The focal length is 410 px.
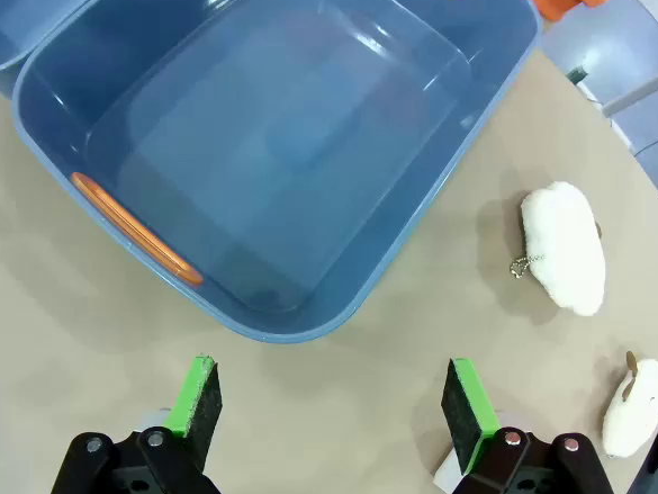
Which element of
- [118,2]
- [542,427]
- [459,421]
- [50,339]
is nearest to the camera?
[459,421]

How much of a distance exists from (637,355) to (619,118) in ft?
5.177

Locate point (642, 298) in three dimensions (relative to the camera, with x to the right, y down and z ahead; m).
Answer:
(0.295, 0.047, 0.301)

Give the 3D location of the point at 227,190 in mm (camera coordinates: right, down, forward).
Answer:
(-62, -35, 243)

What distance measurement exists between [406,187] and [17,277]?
0.256m

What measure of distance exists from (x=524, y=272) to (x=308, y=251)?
16.1 centimetres

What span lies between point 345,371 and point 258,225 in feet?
0.345

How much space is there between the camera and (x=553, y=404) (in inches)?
10.61

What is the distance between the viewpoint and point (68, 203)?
228mm

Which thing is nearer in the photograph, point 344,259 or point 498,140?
point 344,259

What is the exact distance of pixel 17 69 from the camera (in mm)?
148

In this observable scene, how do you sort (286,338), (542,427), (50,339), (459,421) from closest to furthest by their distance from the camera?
(459,421), (286,338), (50,339), (542,427)

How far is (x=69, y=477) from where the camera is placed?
0.226 ft

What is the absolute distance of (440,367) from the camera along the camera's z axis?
10.11 inches

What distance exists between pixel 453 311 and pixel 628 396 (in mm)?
186

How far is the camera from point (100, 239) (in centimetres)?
22.9

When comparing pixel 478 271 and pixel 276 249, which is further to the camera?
pixel 478 271

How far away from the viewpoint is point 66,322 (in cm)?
21.9

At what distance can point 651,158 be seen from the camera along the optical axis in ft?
4.550

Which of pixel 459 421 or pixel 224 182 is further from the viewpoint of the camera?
pixel 224 182

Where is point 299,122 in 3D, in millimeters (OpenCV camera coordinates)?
(-19, -82, 258)

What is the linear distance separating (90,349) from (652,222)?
0.492 meters

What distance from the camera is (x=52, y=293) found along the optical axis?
219mm
